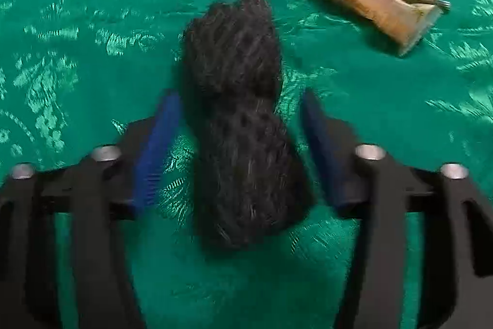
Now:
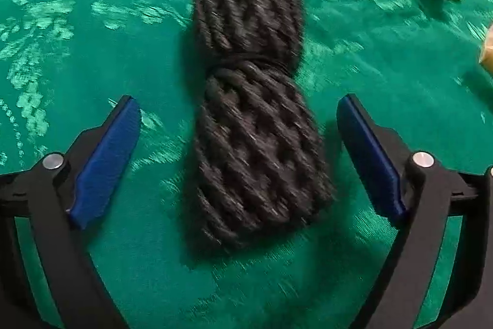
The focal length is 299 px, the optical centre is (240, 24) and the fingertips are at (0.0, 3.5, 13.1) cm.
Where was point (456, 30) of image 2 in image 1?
[435, 50]
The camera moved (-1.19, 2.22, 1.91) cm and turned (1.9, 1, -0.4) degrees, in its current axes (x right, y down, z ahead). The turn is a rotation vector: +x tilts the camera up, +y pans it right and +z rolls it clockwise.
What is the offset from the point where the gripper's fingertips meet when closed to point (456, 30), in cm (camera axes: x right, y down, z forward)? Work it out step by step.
Match in image 1: (435, 50)
Lens distortion: too large to triangulate
Depth ~ 17.7 cm
Right of the camera ~ 15.8 cm
Down from the camera ~ 0.4 cm
From the fingertips = (right, down, depth) - fingertips = (15.8, 0.4, 17.7) - (0.0, 3.5, 13.1) = (15.8, -3.1, 4.6) cm
Between the fingers? no
